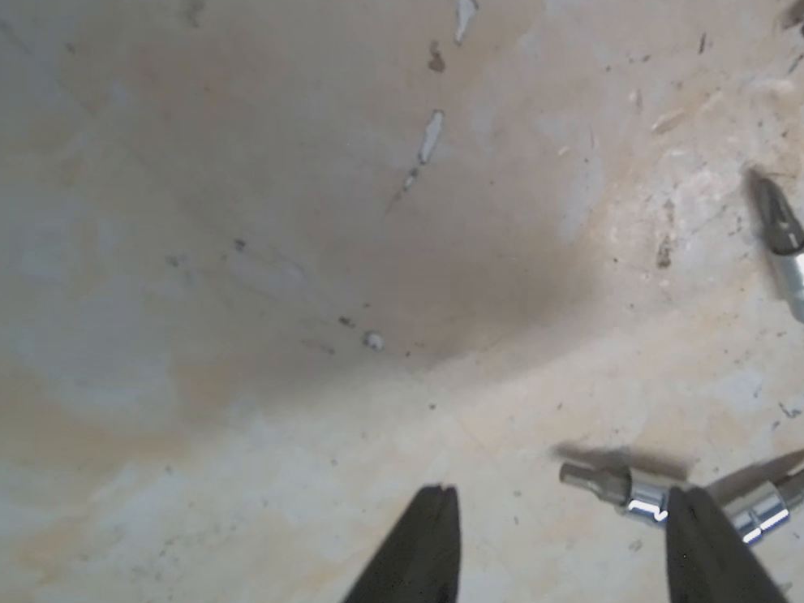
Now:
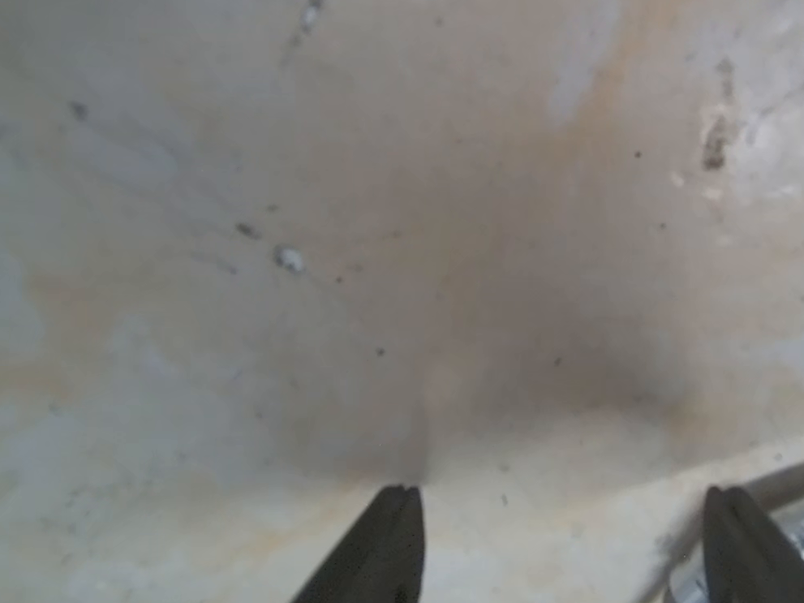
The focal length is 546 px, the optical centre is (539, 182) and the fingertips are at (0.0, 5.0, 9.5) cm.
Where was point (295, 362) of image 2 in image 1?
[367, 418]
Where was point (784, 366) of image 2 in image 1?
[716, 400]
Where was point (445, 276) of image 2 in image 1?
[484, 347]
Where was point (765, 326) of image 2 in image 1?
[702, 371]
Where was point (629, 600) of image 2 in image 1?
[610, 602]
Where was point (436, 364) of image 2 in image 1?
[472, 414]
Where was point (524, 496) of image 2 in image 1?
[531, 516]
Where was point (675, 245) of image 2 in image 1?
[640, 318]
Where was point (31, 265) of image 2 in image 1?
[178, 354]
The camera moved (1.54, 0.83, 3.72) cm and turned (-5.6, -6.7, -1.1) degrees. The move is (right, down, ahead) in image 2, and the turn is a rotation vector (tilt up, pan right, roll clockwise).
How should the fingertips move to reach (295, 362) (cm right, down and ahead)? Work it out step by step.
Match in image 1: (367, 418)
Lens distortion: small
Corrected for the turn = (367, 418) rotated by (5.6, 6.7, 1.1) degrees = (436, 349)
Disparity in x = 436 - 295 = 141 px
Pixels from centre = 436 - 539 = -103 px
Depth = (focal length × move right - pixels from centre × move ahead) / disparity = (546 × 1.54 - (-103) × 3.72) / 141 = (840.84 - (-383.16)) / 141 = 1224 / 141 = 8.7 cm
Right of the camera ≈ -3.9 cm
Down from the camera ≈ 2.7 cm
From the fingertips = (right, down, depth) - fingertips = (-3.9, 2.7, 8.7) - (0.0, 5.0, 9.5) = (-3.9, -2.3, -0.8) cm
Is that point where the fingertips would close? no
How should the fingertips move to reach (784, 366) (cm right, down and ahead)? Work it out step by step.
Match in image 1: (716, 400)
Lens distortion: small, but non-square pixels can throw off triangulation
Estimated depth ≈ 9.1 cm
Right of the camera ≈ 4.0 cm
Down from the camera ≈ 2.8 cm
From the fingertips = (right, down, depth) - fingertips = (4.0, 2.8, 9.1) - (0.0, 5.0, 9.5) = (4.0, -2.2, -0.4) cm
Is that point where the fingertips would close? no
